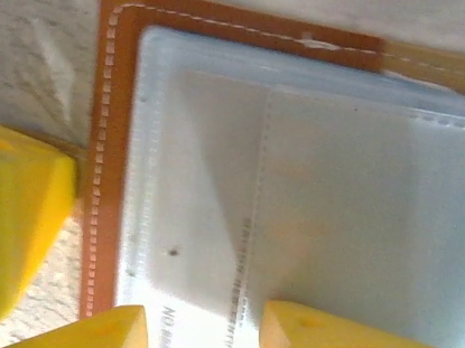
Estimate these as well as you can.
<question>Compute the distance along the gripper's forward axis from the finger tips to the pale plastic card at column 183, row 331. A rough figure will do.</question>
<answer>10 mm along the approach axis.</answer>
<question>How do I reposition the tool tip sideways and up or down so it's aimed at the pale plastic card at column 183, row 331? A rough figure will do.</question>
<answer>The offset is 6 mm left and 13 mm down.</answer>
